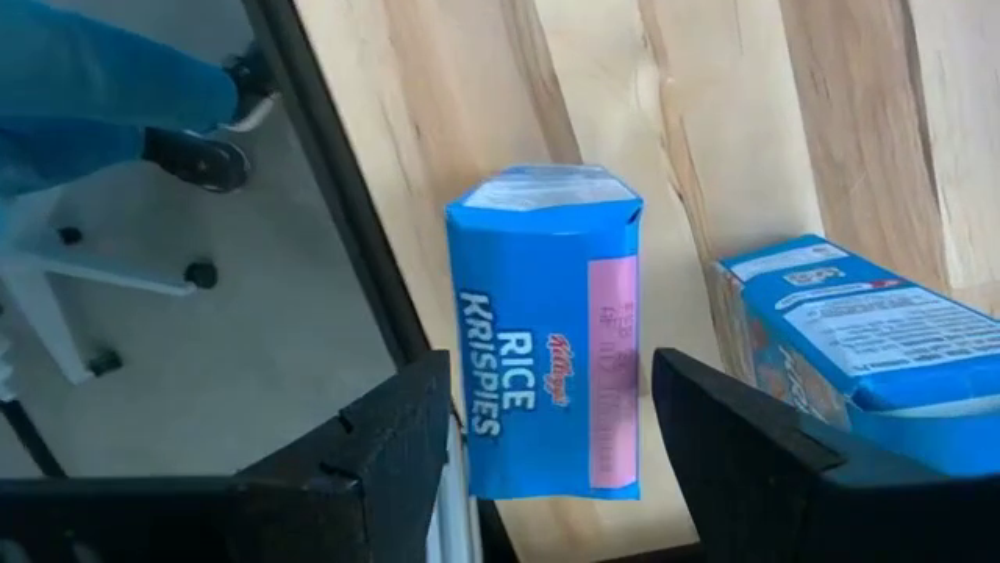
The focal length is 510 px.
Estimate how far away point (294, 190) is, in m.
1.087
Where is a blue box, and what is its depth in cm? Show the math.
Location: (542, 225)
Opposite edges: (458, 332), (636, 332)
Span in pixels = 636 − 458 = 178 px
Real span ≈ 3.8 cm
Depth = focal length × real span / span in pixels = 510 × 3.8 / 178 = 10.9 cm
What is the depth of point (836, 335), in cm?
12.7
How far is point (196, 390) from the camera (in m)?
1.263
